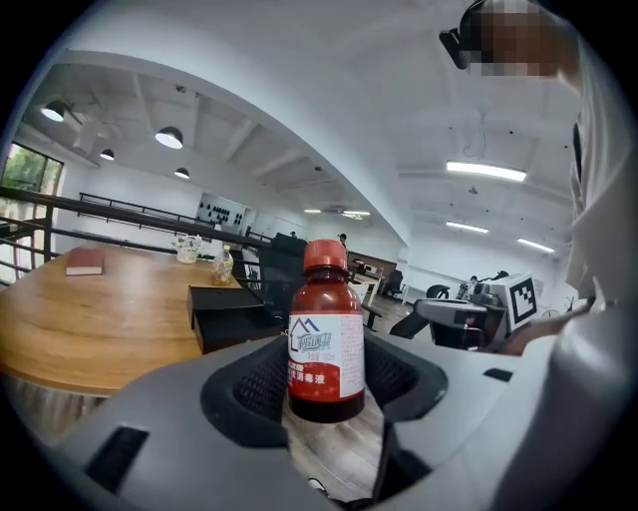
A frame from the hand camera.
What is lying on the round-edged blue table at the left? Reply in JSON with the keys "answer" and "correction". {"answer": "a red book-like object, along with a few other items", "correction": "the table is not blue; it has a light brown wooden top"}
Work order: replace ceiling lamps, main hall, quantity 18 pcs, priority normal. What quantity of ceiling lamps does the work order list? The work order lists 18 pcs.
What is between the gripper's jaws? A reddish-brown bottle
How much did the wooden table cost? Can't tell from the photo
Are the camera and the dark box at (230, 314) separated by more than 0.8 meters? Write 1 for yes and 0 for no. 0
i need the depth for the bottle at (325, 343) 0.08 meters.
